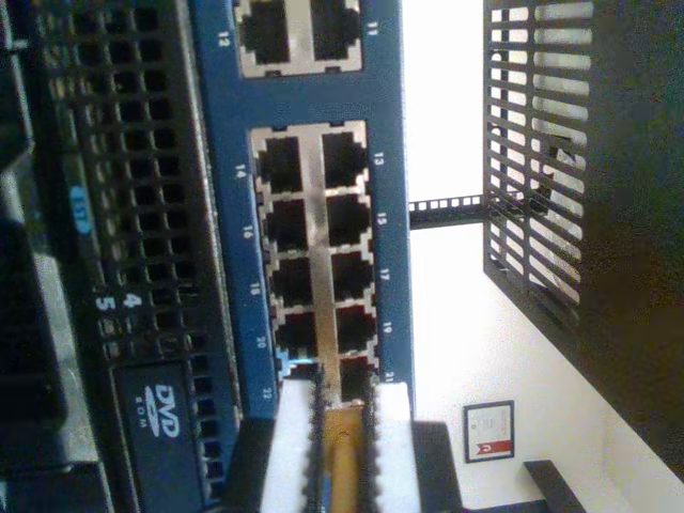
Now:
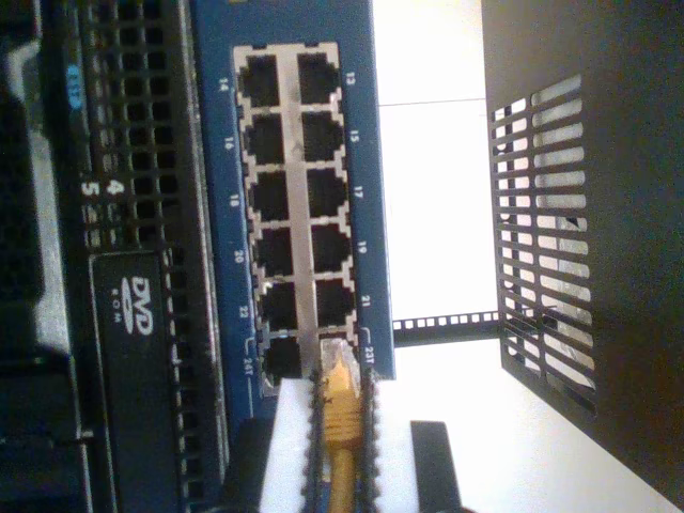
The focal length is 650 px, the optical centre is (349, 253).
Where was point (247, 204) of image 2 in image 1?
[269, 292]
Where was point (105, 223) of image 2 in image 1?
[123, 335]
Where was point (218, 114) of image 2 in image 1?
[236, 203]
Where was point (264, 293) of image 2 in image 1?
[287, 375]
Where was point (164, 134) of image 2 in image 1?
[181, 243]
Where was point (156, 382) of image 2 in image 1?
[185, 477]
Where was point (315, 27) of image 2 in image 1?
[342, 104]
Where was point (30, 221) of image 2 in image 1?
[44, 345]
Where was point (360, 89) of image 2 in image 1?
[390, 169]
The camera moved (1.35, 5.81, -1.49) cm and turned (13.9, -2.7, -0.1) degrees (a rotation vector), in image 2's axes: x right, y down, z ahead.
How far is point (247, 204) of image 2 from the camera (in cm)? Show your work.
Same point in image 1: (269, 292)
Lens distortion: small
Without the rotation = (269, 292) rotated by (-13.9, 2.7, 0.1) degrees = (297, 455)
Disparity in y = 455 - 204 = 251 px
Pixels from centre = 455 - 253 = 202 px
Depth = (focal length × move down - pixels from centre × move ahead) / disparity = (650 × 5.81 - 202 × (-1.49)) / 251 = (3776.5 - (-300.98)) / 251 = 4077.48 / 251 = 16.2 cm
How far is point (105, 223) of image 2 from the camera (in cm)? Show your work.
Same point in image 1: (123, 335)
Lens distortion: small
Without the rotation = (123, 335) rotated by (-13.9, 2.7, 0.1) degrees = (144, 501)
Disparity in y = 501 - 223 = 278 px
Pixels from centre = 501 - 253 = 248 px
Depth = (focal length × move down - pixels from centre × move ahead) / disparity = (650 × 5.81 - 248 × (-1.49)) / 278 = (3776.5 - (-369.52)) / 278 = 4146.02 / 278 = 14.9 cm
